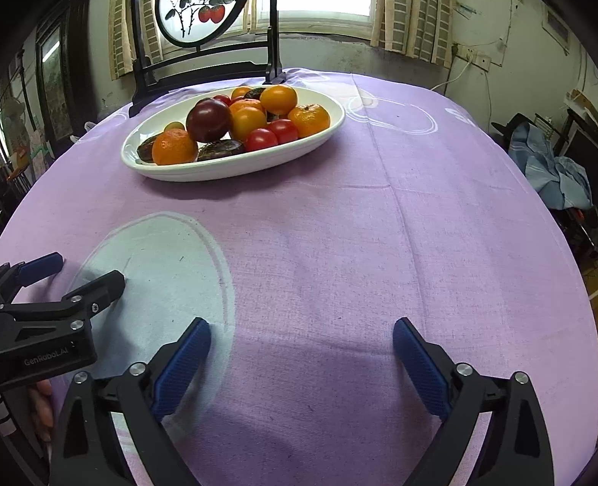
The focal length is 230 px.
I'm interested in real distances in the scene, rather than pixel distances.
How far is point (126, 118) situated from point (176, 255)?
0.52 metres

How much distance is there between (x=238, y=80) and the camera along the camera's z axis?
0.44m

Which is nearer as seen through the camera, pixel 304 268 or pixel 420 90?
pixel 304 268

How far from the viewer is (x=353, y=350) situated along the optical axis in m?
0.10

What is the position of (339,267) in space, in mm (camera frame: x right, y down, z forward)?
(24, 14, 136)

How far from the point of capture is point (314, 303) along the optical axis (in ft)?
0.40

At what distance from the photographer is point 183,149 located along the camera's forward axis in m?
0.17

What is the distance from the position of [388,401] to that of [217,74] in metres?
0.58

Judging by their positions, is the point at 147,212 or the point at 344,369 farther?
the point at 147,212

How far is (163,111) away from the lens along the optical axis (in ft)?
0.83

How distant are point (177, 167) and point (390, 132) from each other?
0.24 meters

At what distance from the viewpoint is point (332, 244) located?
14.8cm

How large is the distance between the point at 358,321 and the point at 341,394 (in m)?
0.04

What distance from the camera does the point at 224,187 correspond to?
183 millimetres

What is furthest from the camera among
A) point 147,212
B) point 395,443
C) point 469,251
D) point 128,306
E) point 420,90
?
point 420,90

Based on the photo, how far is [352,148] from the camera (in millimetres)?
227

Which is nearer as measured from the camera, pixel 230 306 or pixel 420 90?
pixel 230 306

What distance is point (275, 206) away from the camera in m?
0.17

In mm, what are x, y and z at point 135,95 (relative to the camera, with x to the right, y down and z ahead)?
(-394, -363, 376)

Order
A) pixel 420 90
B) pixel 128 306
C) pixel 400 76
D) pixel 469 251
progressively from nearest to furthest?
pixel 128 306, pixel 469 251, pixel 420 90, pixel 400 76

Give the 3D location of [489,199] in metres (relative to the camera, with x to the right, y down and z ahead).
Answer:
(0.196, -0.048, 0.180)

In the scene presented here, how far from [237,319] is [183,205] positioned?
10.8 cm
